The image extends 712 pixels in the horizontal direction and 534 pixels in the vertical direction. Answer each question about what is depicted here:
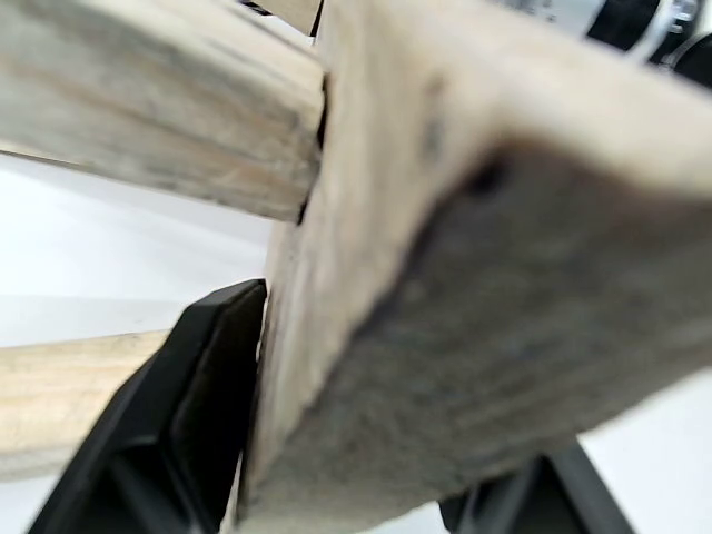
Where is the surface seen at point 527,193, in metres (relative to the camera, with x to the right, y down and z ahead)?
(0.015, -0.008, 0.029)

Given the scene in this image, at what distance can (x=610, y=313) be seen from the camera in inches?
1.40

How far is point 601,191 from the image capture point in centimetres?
2.9

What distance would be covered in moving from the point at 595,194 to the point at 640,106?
0.63 inches

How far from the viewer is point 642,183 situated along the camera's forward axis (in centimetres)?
2.8

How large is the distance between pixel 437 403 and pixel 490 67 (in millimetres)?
40

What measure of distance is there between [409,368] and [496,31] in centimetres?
4.3

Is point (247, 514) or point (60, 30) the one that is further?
point (247, 514)

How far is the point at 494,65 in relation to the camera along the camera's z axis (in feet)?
0.113

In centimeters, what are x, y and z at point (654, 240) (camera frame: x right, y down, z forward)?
(2.7, -0.4, 3.1)

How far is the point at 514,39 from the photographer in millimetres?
41

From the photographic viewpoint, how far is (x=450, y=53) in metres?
0.034

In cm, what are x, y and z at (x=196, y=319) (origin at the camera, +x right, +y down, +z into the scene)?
(-3.1, 0.7, 6.6)

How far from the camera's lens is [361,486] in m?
0.060

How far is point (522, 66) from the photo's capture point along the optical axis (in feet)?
0.116

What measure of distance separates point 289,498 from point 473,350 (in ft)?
0.155

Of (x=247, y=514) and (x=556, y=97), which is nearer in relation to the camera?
(x=556, y=97)

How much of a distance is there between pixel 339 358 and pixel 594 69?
0.150 ft

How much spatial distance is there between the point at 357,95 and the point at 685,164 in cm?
3.6

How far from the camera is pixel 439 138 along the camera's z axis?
0.096 ft

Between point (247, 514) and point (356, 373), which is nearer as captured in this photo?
point (356, 373)
